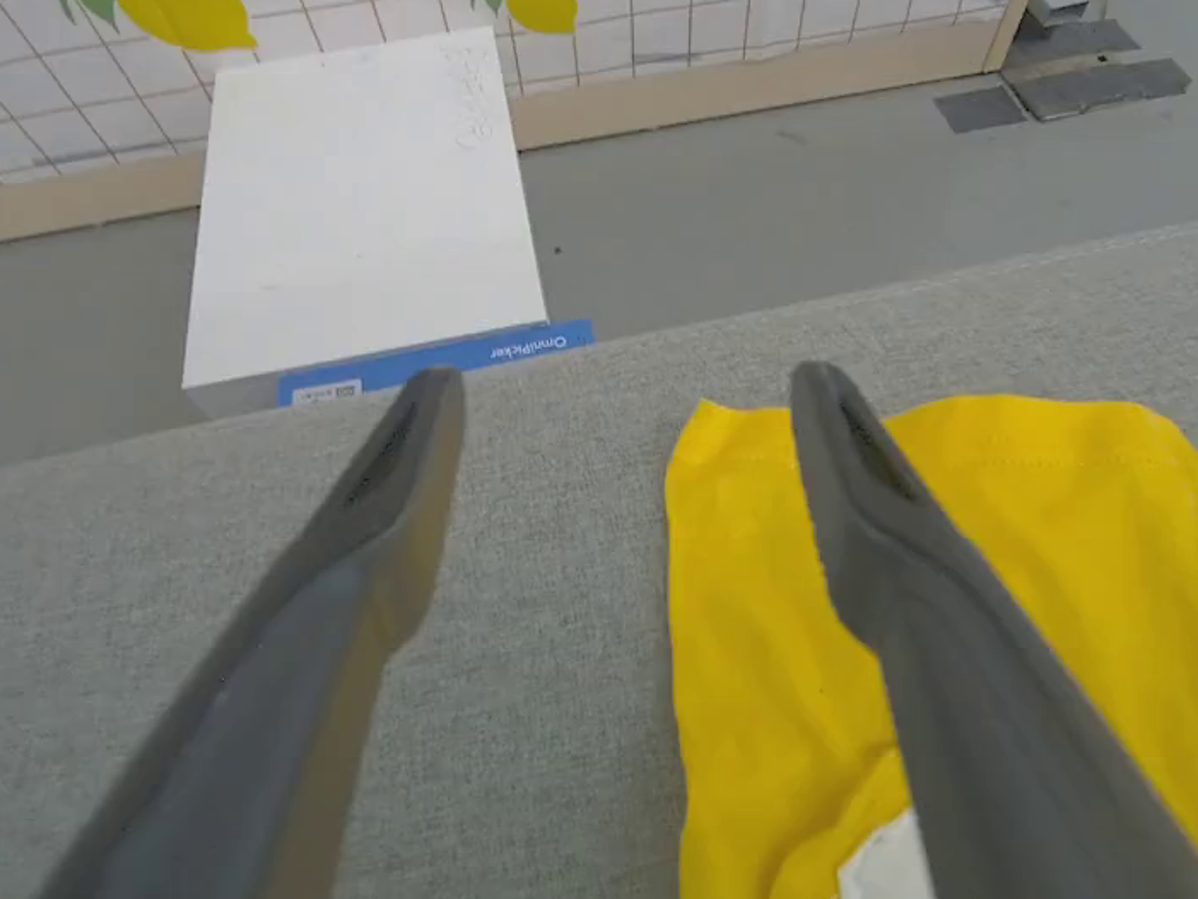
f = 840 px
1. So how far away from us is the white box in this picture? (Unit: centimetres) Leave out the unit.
54.9
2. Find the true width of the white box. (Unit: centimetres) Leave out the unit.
22.0
